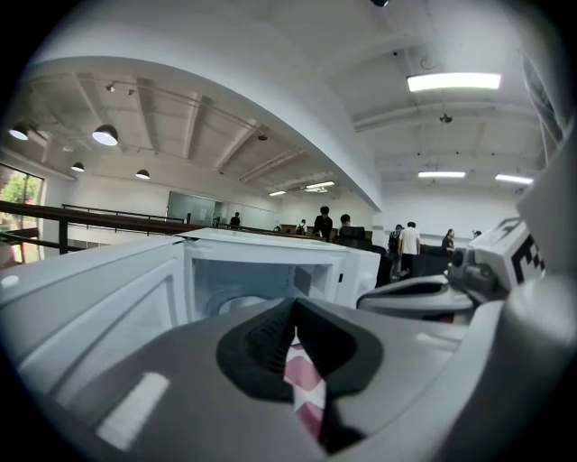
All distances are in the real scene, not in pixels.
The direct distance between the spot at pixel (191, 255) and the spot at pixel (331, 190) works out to 5.6 m.
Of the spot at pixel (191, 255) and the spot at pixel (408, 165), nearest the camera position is the spot at pixel (191, 255).
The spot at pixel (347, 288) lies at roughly 0.3 m from the camera.
